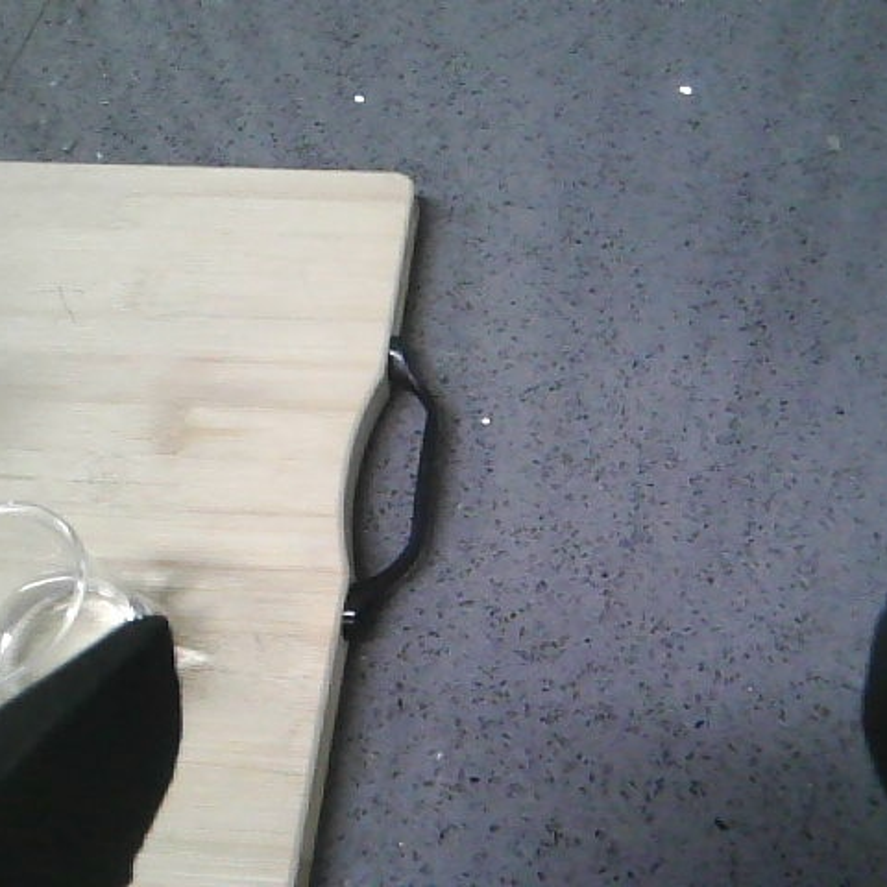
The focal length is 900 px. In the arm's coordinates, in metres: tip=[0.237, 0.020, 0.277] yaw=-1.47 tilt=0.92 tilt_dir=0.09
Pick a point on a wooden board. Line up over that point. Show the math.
Wooden board: at (161, 340)
Spot straight below the gripper: (536, 850)
Gap right in the picture ≈ -0.131 m
Gap up in the picture ≈ 0.172 m
Picture right, in the arm's axes = (cos(yaw), sin(yaw)) = (cos(-1.47), sin(-1.47)) = (0.101, -0.995)
Picture up, in the arm's axes = (-sin(yaw), cos(yaw)) = (0.995, 0.101)
Move = gap right × picture right + gap up × picture up = -0.131 × (0.101, -0.995) + 0.172 × (0.995, 0.101) = (0.158, 0.148) m
Goal = tip + move = (0.237, 0.020) + (0.158, 0.148) = (0.395, 0.168) m
Length of the move = √(0.158² + 0.148²) = 0.216 m
Lined up to begin with (within 0.02 m)? 0.216 ≥ 0.02, so no
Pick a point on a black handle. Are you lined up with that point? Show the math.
Black handle: at (366, 592)
Spot straight below the gripper: (536, 850)
Gap right in the picture ≈ -0.051 m
Gap up in the picture ≈ 0.073 m
Picture right, in the arm's axes = (cos(yaw), sin(yaw)) = (cos(-1.47), sin(-1.47)) = (0.101, -0.995)
Picture up, in the arm's axes = (-sin(yaw), cos(yaw)) = (0.995, 0.101)
Move = gap right × picture right + gap up × picture up = -0.051 × (0.101, -0.995) + 0.073 × (0.995, 0.101) = (0.067, 0.058) m
Goal = tip + move = (0.237, 0.020) + (0.067, 0.058) = (0.304, 0.078) m
Length of the move = √(0.067² + 0.058²) = 0.089 m
Lined up (within 0.02 m)? 0.089 ≥ 0.02, so no
